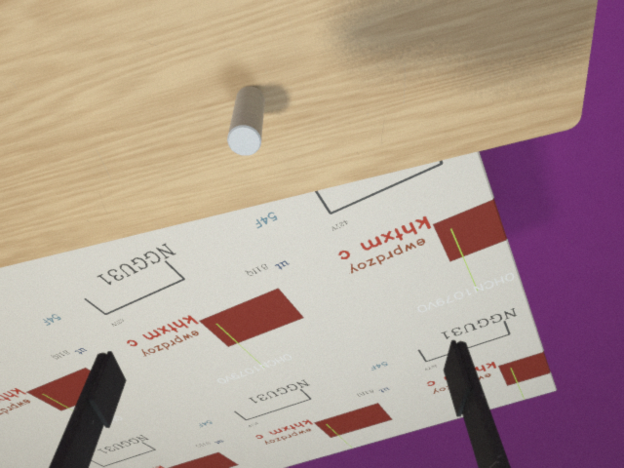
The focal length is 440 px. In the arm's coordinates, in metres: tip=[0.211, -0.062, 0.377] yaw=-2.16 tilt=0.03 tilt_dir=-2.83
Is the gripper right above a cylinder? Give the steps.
Cylinder: pixel (247, 122)
Where the gripper would land: (284, 51)
Error right in the picture ≈ -0.029 m
Error up in the picture ≈ -0.027 m
Picture right, in the arm's axes = (cos(yaw), sin(yaw)) = (cos(-2.16), sin(-2.16)) = (-0.556, -0.831)
Picture up, in the arm's axes = (-sin(yaw), cos(yaw)) = (0.831, -0.556)
Move = error right * picture right + error up * picture up = -0.029 * (-0.556, -0.831) + (-0.027) * (0.831, -0.556) = (-0.006, 0.039) m
New position = tip + move = (0.211, -0.062) + (-0.006, 0.039) = (0.205, -0.023) m
Length of the move = sqrt((-0.006)^2 + 0.039^2) = 0.039 m
Lined up (within 0.02 m)? 0.039 >= 0.02, so no
